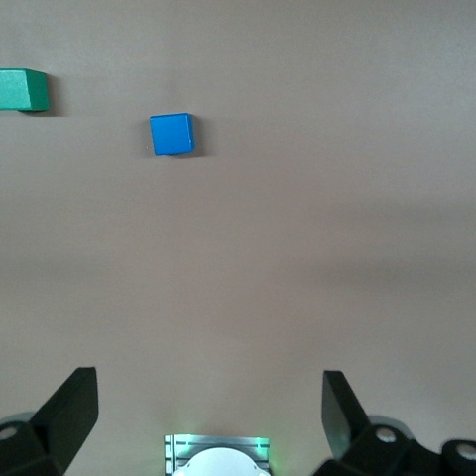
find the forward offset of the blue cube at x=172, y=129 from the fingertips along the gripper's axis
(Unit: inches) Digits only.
14.1
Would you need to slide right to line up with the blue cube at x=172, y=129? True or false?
False
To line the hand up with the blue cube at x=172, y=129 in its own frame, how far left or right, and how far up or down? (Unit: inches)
2.9 left, 6.4 up
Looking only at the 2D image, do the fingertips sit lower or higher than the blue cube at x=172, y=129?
Lower
